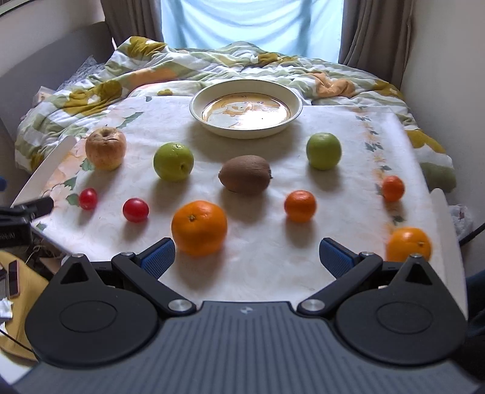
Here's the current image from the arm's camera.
**Question:** Is the orange at pixel (199, 225) nearer the camera than the large yellow-brown apple, or is it the reverse?
**Answer:** the orange

**Question:** I'd like to know the width of the orange at pixel (199, 225). Use cm.
**Answer:** approx. 5.5 cm

**Question:** How far apart are the orange at pixel (199, 225) and the large yellow-brown apple at pixel (106, 142) in real space, point to point? Use cm.
**Answer:** approx. 20.1 cm

